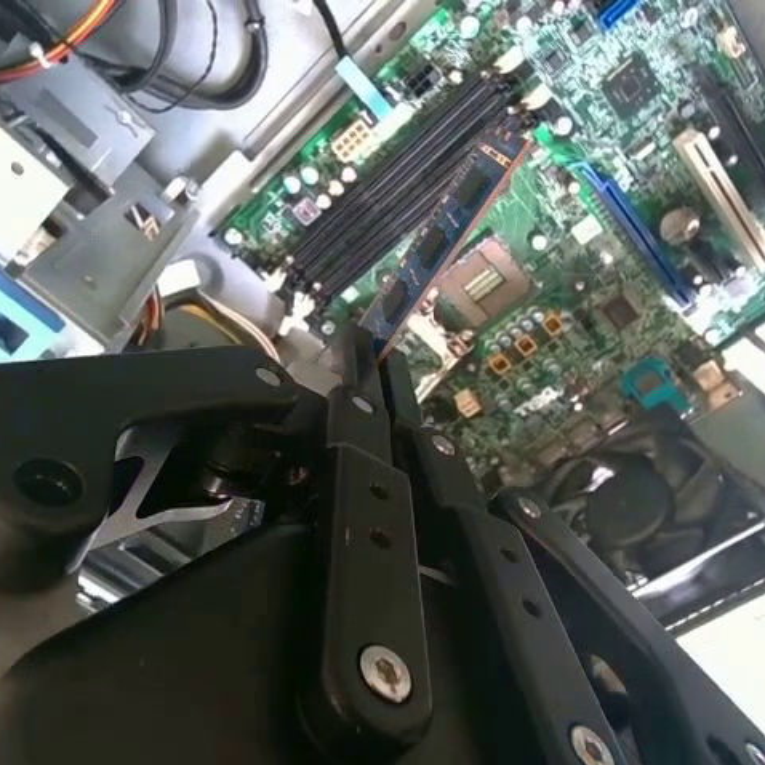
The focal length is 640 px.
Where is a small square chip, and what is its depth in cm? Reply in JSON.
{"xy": [629, 87], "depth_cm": 29.7}
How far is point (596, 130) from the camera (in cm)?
30.8
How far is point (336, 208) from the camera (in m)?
0.32
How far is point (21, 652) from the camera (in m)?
0.06
